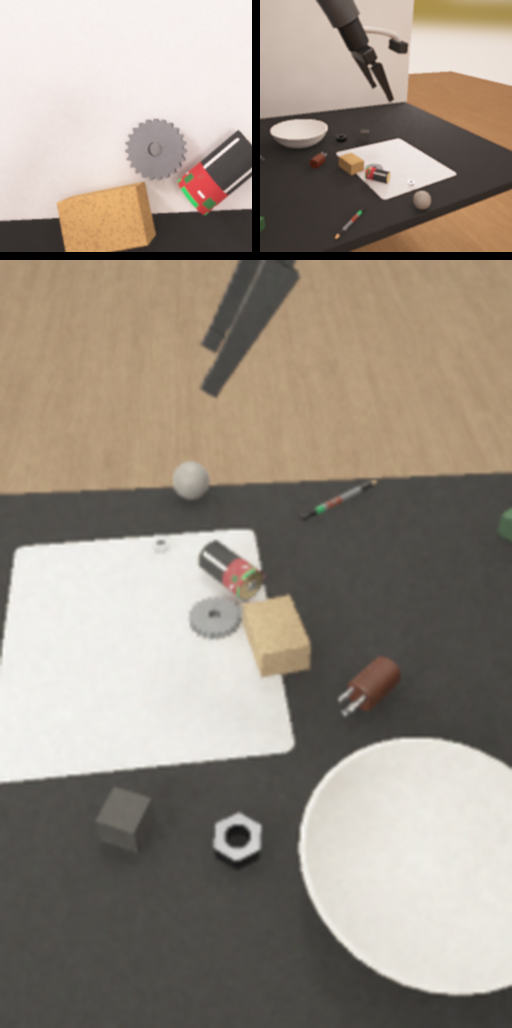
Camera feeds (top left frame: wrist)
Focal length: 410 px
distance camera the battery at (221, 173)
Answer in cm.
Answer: 28.7 cm.
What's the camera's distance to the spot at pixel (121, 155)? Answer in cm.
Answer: 34.1 cm.
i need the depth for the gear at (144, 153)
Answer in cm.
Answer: 32.6 cm.
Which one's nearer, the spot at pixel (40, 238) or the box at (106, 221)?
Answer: The box at (106, 221).
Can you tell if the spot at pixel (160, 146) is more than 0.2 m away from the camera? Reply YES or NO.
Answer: YES.
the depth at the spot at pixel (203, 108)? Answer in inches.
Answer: 12.7 in.
